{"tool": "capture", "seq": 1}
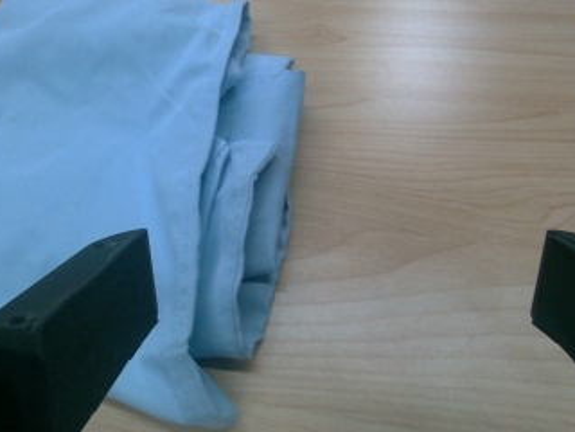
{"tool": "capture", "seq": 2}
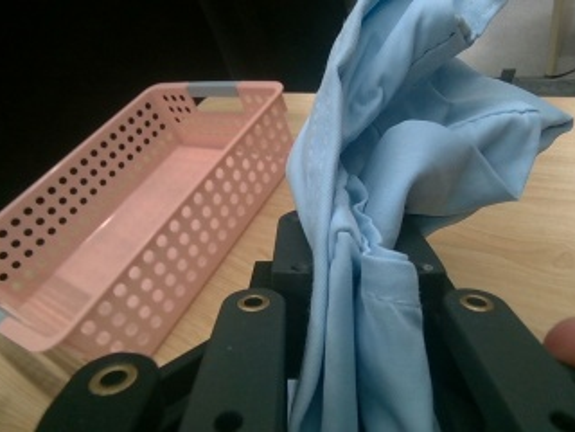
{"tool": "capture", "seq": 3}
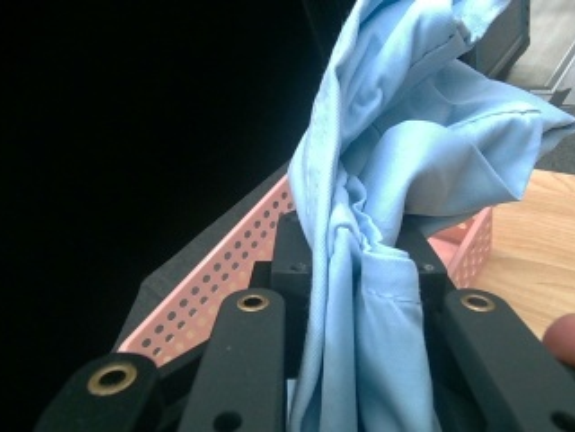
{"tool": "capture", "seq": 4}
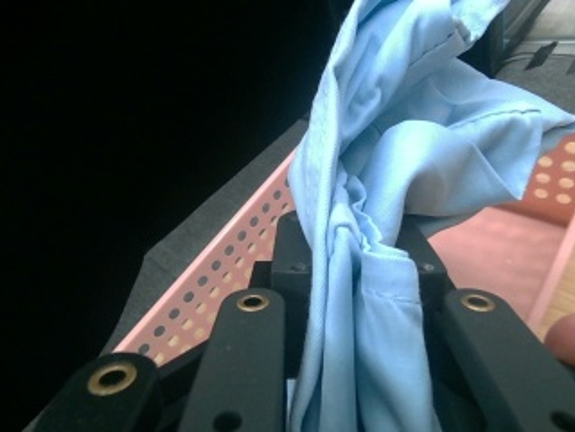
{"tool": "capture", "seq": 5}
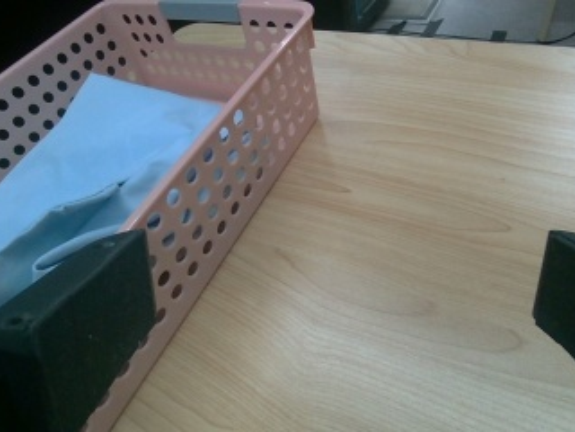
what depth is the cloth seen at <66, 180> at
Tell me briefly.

Close to 261 mm.

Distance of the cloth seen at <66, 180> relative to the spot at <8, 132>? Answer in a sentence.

It's about 85 mm.

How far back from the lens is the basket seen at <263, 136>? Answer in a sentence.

The camera is 243 mm from the basket seen at <263, 136>.

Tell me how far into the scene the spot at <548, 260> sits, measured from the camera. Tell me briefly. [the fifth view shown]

Estimated at 80 mm.

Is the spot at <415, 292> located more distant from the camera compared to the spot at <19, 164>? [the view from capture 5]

no

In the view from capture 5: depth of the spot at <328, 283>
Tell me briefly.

Looks like 219 mm.

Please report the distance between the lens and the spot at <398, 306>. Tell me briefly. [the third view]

Somewhere near 72 mm.

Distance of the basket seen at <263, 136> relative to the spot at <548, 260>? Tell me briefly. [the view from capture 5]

187 mm or so.

